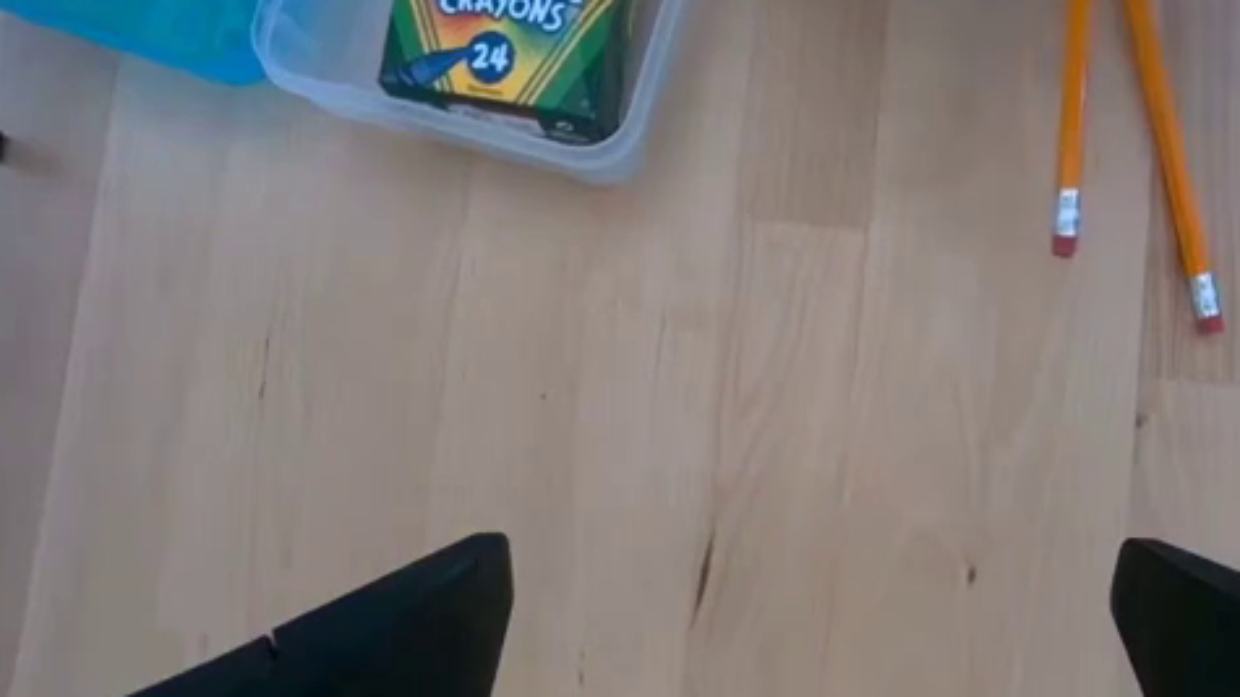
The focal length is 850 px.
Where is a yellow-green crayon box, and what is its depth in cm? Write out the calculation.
Position in the image: (507, 30)
Opposite edges: (391, 27), (624, 55)
Span in the image = sqrt((624 - 391)^2 + (55 - 27)^2) = 235 px
Actual span: about 7.5 cm
Distance from the camera = focal length * actual span / span in the image = 850 * 7.5 / 235 = 27.1 cm
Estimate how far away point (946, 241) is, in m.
0.29
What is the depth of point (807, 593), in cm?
27.8
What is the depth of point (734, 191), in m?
0.29
